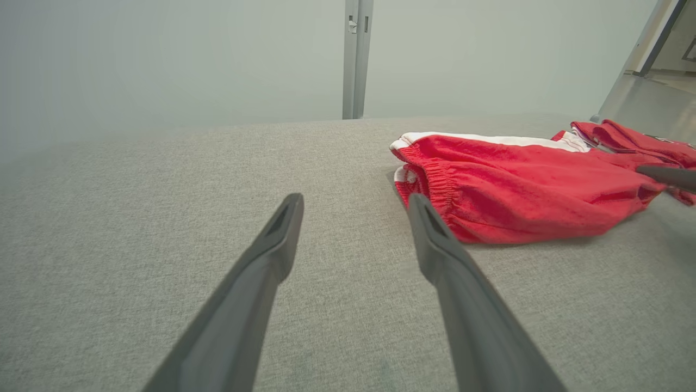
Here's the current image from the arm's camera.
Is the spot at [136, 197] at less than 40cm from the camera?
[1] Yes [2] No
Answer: 1
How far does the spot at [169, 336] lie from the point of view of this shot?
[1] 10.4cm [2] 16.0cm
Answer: 2
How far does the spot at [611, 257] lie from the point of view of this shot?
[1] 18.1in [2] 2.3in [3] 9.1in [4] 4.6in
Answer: 3
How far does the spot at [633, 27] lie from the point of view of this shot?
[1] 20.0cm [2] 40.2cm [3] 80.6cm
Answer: 3
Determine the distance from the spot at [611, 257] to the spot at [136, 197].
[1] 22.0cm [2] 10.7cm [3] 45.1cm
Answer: 3
